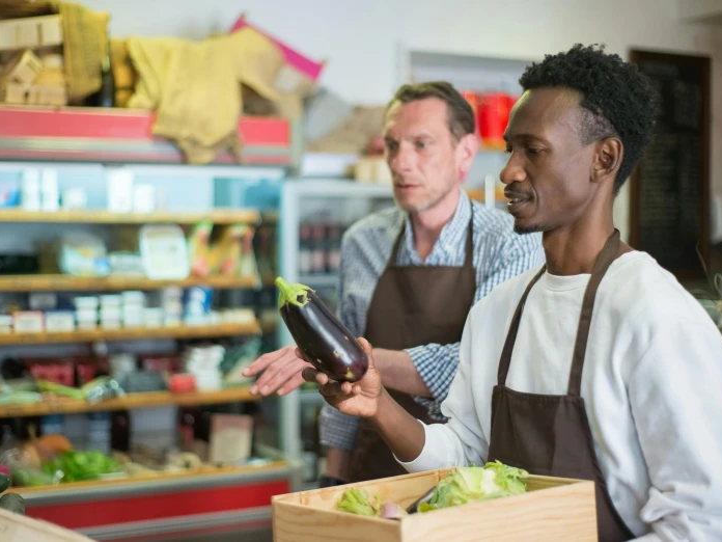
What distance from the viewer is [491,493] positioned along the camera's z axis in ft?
4.64

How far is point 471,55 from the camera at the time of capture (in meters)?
5.97

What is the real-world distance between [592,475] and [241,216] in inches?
128

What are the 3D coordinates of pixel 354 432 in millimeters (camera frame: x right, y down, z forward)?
(-21, 499, 2767)

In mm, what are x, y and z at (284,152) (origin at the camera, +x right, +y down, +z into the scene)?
(-388, -604, 4548)

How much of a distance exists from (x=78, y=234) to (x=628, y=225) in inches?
157

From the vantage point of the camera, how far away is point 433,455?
1815 millimetres

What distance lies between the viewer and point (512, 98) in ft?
19.7

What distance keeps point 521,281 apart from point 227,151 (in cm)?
278

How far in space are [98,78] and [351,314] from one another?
2.17 m

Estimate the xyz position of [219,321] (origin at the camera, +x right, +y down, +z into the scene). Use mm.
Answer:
(-725, 258, 4572)

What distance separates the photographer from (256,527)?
14.5 feet

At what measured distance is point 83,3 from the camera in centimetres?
489

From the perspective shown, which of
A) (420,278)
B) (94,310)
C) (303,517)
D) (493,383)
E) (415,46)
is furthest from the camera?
(415,46)

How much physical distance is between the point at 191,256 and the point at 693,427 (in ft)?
11.4

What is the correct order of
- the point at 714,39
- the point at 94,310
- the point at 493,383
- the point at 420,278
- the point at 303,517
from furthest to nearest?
the point at 714,39 → the point at 94,310 → the point at 420,278 → the point at 493,383 → the point at 303,517

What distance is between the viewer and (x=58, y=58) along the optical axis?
4196mm

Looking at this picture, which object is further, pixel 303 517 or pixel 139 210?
pixel 139 210

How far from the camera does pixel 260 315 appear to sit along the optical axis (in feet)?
15.7

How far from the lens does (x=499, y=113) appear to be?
584cm

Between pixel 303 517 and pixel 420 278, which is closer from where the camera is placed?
pixel 303 517

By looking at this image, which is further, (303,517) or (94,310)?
(94,310)

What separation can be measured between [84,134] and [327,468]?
218cm
